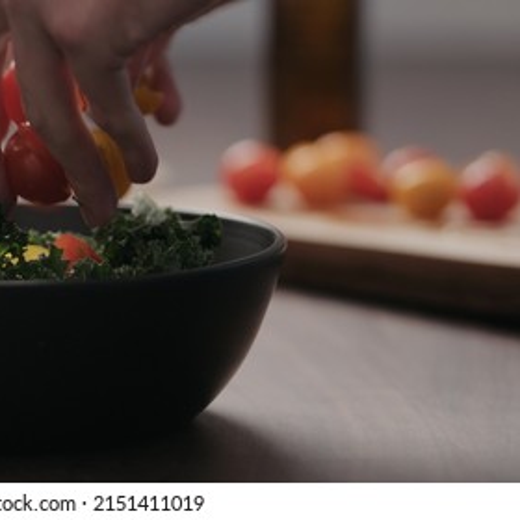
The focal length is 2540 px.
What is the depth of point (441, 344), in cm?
95.0
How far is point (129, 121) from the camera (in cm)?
75.3
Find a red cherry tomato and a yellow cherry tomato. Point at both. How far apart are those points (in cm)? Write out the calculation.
Red cherry tomato: pixel (34, 169), depth ≈ 80.4 cm
Yellow cherry tomato: pixel (424, 188), depth ≈ 114.7 cm
Gap in the image plane ≈ 17.2 cm
Depth gap = 114.7 − 80.4 = 34.3 cm
Total distance = √(gap in the image plane² + depth gap²) = √(17.2² + 34.3²) = 38.4 cm
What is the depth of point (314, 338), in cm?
96.5
